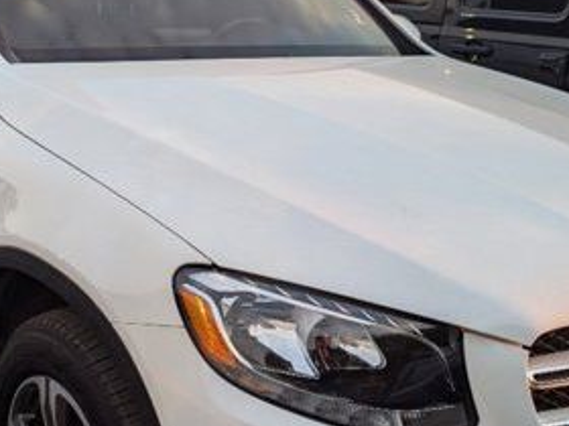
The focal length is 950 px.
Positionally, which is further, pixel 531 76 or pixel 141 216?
pixel 531 76

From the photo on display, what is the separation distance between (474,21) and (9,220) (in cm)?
387

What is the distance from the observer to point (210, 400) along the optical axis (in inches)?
63.3

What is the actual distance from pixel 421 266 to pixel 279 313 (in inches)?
10.0

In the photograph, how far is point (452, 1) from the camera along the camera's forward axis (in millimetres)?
5566

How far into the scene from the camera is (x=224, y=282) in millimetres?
1653

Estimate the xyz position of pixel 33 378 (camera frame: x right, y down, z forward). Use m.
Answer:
(-0.55, 0.36, 2.04)

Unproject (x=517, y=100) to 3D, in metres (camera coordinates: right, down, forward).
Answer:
(0.66, -0.32, 2.79)

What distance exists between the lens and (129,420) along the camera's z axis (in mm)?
1728

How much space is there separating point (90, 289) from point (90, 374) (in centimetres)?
17

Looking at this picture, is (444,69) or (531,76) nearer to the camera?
(444,69)

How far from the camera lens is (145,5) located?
2875mm

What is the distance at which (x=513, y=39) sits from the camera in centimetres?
520

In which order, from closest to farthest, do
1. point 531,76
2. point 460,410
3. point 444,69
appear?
1. point 460,410
2. point 444,69
3. point 531,76

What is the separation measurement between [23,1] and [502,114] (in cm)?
133

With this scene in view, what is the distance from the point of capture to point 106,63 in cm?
254

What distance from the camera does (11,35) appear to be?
2.52 m

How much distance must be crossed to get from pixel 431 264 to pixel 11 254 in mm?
972

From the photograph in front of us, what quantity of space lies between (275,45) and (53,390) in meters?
1.44

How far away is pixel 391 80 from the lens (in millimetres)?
2807

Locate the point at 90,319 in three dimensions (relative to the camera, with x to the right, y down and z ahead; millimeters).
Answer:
(-380, 208, 1838)

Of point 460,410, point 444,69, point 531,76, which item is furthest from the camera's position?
point 531,76
